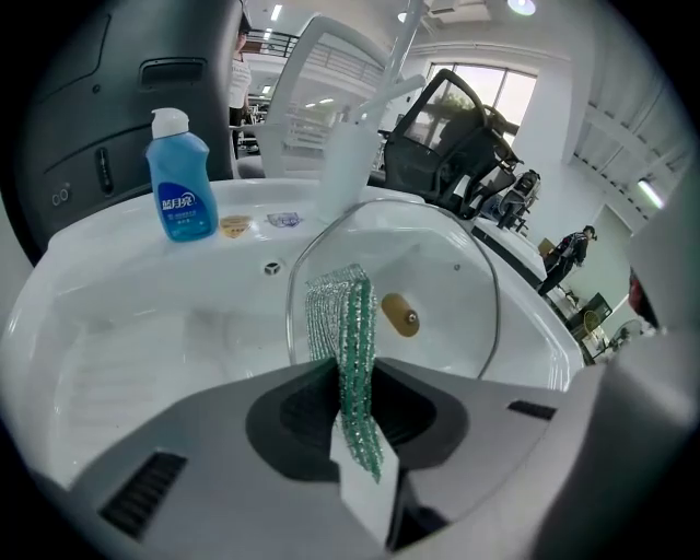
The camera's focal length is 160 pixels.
depth at pixel column 483, row 207: 1538 mm
depth at pixel column 334, row 207: 182 mm
depth at pixel column 432, row 356: 268 mm
depth at pixel column 242, row 333: 180 mm
depth at pixel column 470, row 218: 1561 mm
depth at pixel column 477, row 350: 240 mm
pixel column 363, row 398 distance from lens: 84 mm
straight-line distance pixel column 470, row 218 to pixel column 477, row 350: 1911 mm
